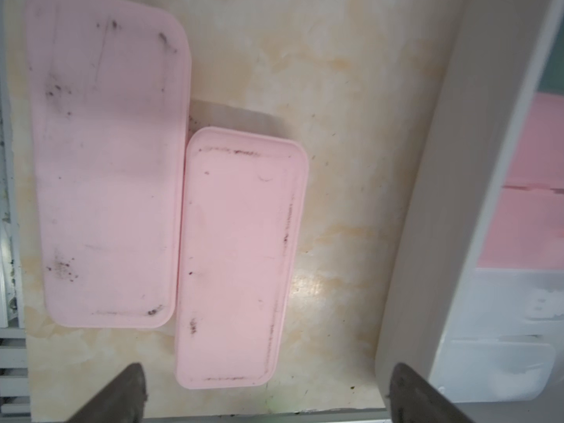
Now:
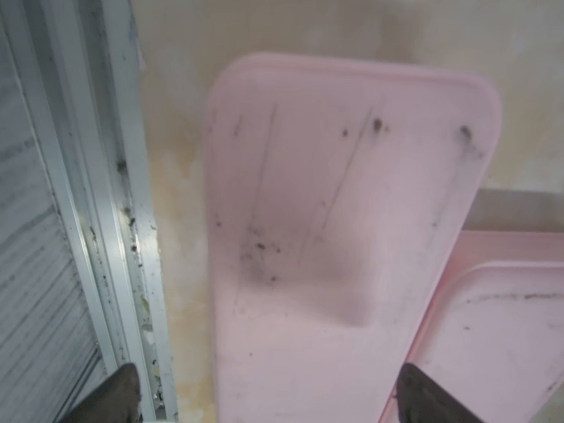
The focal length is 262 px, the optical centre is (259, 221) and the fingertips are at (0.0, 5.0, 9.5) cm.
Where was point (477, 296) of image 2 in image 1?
[204, 146]
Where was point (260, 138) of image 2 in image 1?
[51, 21]
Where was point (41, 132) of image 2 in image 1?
out of view
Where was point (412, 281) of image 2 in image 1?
[160, 129]
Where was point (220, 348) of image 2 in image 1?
[37, 169]
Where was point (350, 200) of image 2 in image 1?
[108, 65]
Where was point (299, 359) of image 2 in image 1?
[97, 185]
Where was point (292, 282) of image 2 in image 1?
[82, 117]
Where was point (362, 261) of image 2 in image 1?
[124, 108]
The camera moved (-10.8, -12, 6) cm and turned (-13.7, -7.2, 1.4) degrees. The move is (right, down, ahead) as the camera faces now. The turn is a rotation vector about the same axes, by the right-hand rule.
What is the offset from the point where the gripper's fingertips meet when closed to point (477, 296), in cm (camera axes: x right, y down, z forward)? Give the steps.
In image 1: (204, 146)
Lens distortion: small
Without the rotation = (204, 146) rotated by (13.7, 7.2, -1.4) degrees = (231, 75)
Shift in x = 231 - 477 = -246 px
Pixels from centre = 231 - 259 = -28 px
Depth = (focal length * move right - pixels from centre * move ahead) / shift = (262 * (-10.8) - (-28) * 6) / (-246) = (-2829.6 - (-168)) / (-246) = -2661.6 / (-246) = 10.8 cm
Right of the camera: about 9.0 cm
Down from the camera: about 2.9 cm
Offset = (right, down, depth) - fingertips = (9.0, 2.9, 10.8) - (0.0, 5.0, 9.5) = (9.0, -2.1, 1.3) cm
Between the fingers? no
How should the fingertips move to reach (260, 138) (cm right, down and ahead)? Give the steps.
In image 1: (51, 21)
Lens distortion: small
Without the rotation = (51, 21) rotated by (13.7, 7.2, -1.4) degrees = (53, -67)
Shift in x = 53 - 260 = -207 px
Pixels from centre = 53 - 259 = -206 px
Depth = (focal length * move right - pixels from centre * move ahead) / shift = (262 * (-10.8) - (-206) * 6) / (-207) = (-2829.6 - (-1236)) / (-207) = -1593.6 / (-207) = 7.7 cm
Right of the camera = (x - centre x) * depth / focal length = (260 - 259) * 7.7 / 262 = 0.0 cm
Down from the camera = (y - centre y) * depth / focal length = (138 - 221) * 7.7 / 262 = -2.4 cm
Offset = (right, down, depth) - fingertips = (0.0, -2.4, 7.7) - (0.0, 5.0, 9.5) = (0.0, -7.4, -1.8) cm
Between the fingers? no
